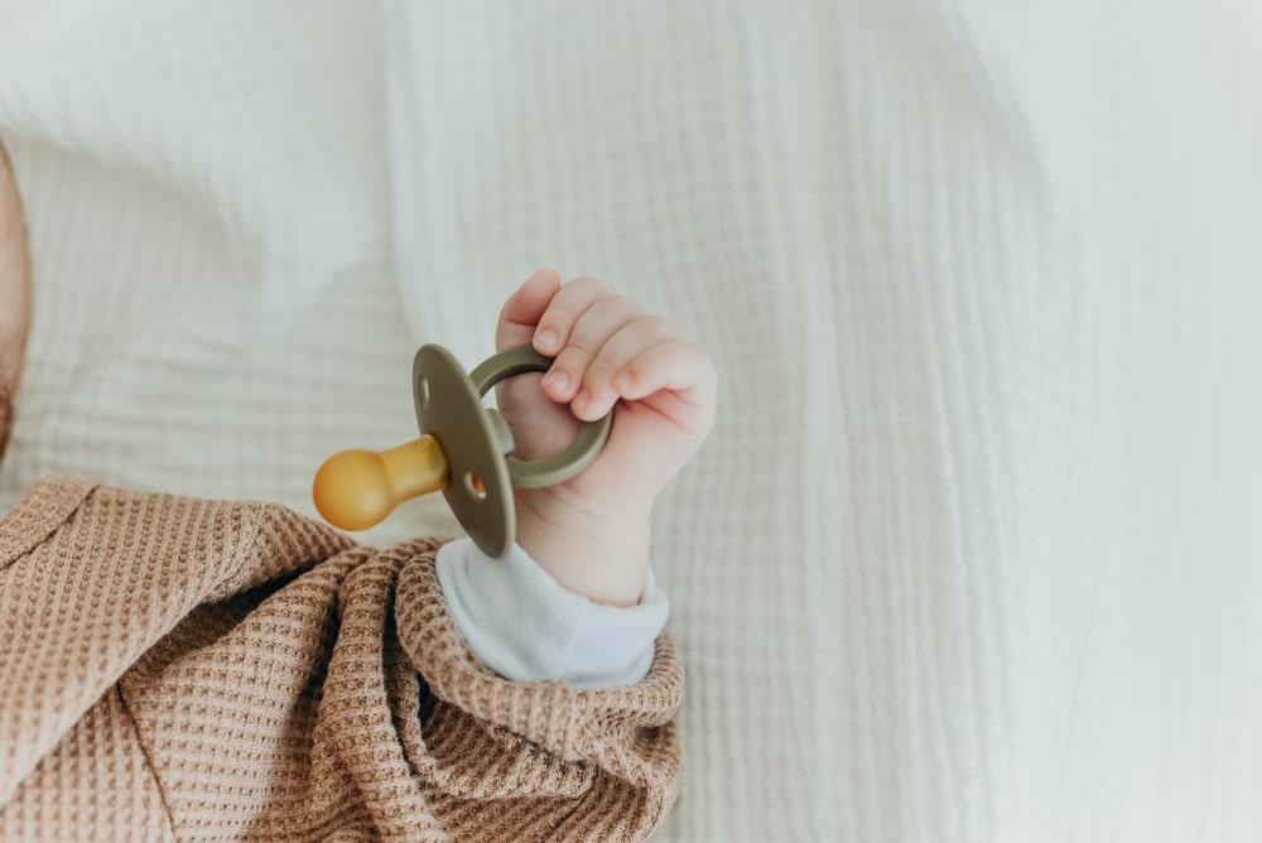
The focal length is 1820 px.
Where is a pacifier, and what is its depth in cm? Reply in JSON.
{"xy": [453, 453], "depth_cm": 33.3}
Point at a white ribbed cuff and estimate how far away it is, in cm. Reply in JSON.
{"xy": [545, 620], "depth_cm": 37.7}
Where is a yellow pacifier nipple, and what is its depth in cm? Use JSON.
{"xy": [377, 481], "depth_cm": 32.6}
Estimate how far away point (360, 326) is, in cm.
46.3
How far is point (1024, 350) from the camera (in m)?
0.41
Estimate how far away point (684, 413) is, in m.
0.38
